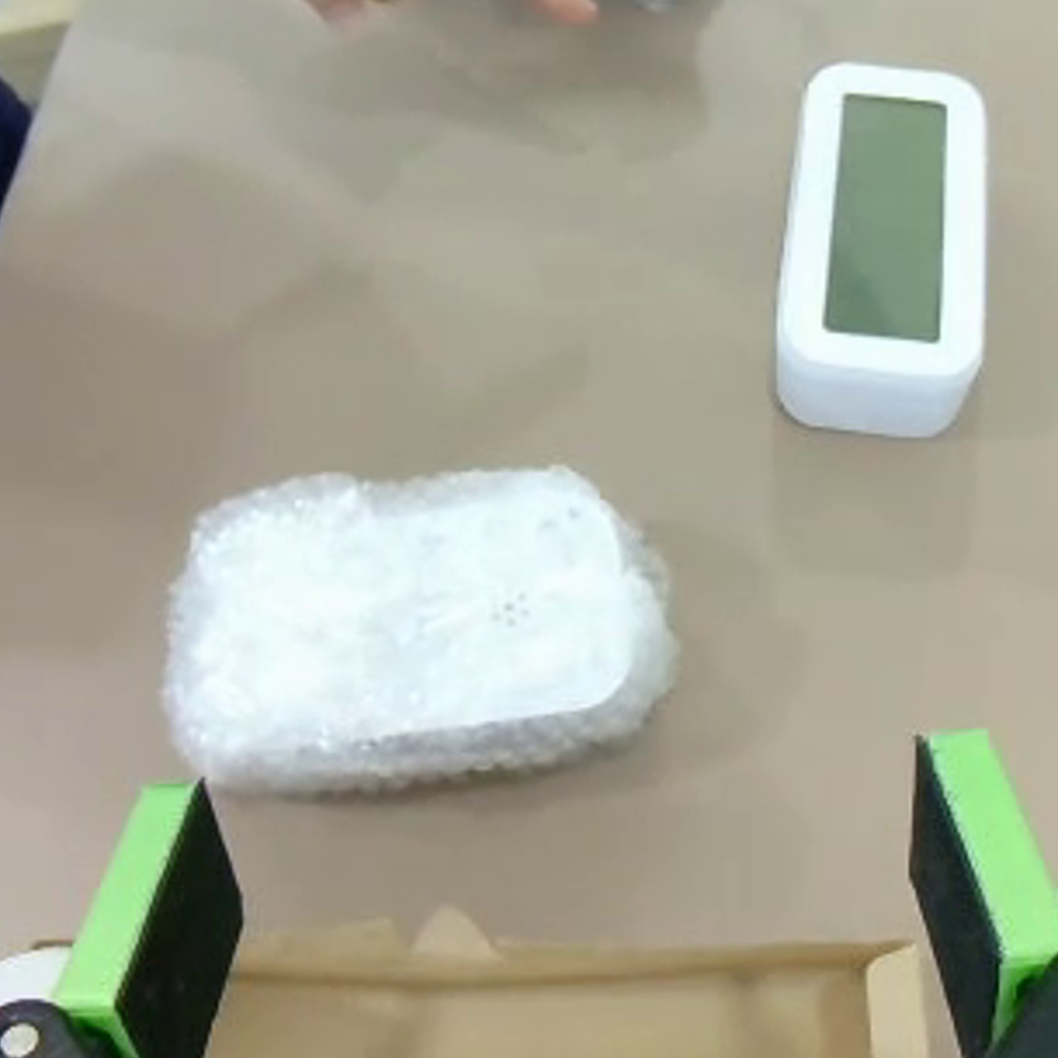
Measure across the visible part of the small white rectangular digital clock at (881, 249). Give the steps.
Physical span ≈ 7.0 cm
Endpoints: (786, 247), (984, 252)
Apparent span = √((984 − 786)² + (252 − 247)²) = 198 px
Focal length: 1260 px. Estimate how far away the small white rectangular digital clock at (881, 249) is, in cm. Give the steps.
Depth = focal length × physical span / apparent span = 1260 × 7.0 / 198 = 44.5 cm
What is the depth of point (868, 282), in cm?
42.2
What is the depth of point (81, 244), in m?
0.536
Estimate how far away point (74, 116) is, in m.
0.575
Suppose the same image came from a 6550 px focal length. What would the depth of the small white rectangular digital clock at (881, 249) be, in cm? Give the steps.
Depth = focal length × physical span / apparent span = 6550 × 7.0 / 198 = 231.6 cm
